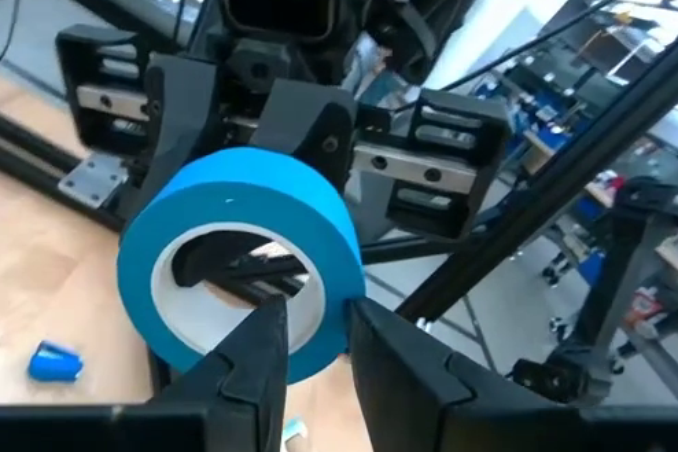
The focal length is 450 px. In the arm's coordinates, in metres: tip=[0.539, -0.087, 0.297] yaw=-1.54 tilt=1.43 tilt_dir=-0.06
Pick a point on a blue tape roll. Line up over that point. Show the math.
Blue tape roll: at (246, 190)
Where the gripper would land: (316, 309)
Gap right in the image ≈ -0.031 m
Gap up in the image ≈ 0.002 m
Image right, in the arm's axes = (cos(yaw), sin(yaw)) = (cos(-1.54), sin(-1.54)) = (0.031, -1.000)
Image up, in the arm's axes = (-sin(yaw), cos(yaw)) = (1.000, 0.031)
Move = gap right · image right + gap up · image up = -0.031 · (0.031, -1.000) + 0.002 · (1.000, 0.031) = (0.001, 0.031) m
New position = tip + move = (0.539, -0.087) + (0.001, 0.031) = (0.540, -0.056) m
Length of the move = √(0.001² + 0.031²) = 0.031 m
Already lined up (within 0.02 m)? 0.031 ≥ 0.02, so no
